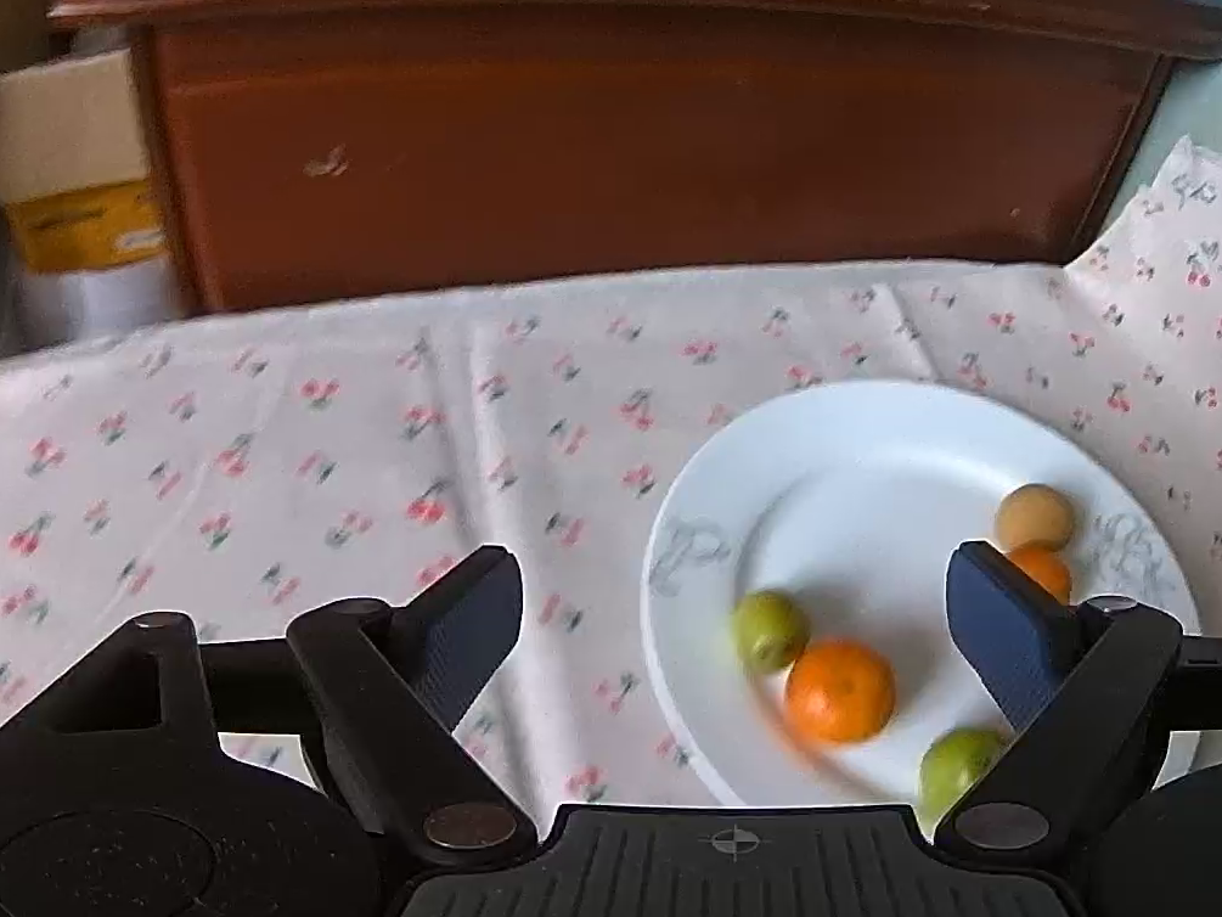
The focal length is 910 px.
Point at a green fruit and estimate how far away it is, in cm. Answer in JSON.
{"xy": [771, 630], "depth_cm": 25.7}
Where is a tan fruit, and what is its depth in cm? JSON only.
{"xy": [1036, 518], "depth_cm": 31.8}
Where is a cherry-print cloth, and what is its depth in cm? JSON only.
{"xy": [252, 451], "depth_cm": 29.1}
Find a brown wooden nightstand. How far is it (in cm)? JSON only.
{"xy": [641, 123], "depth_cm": 33.5}
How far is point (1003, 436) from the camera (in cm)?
35.2
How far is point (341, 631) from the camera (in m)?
0.09
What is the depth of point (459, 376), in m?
0.34
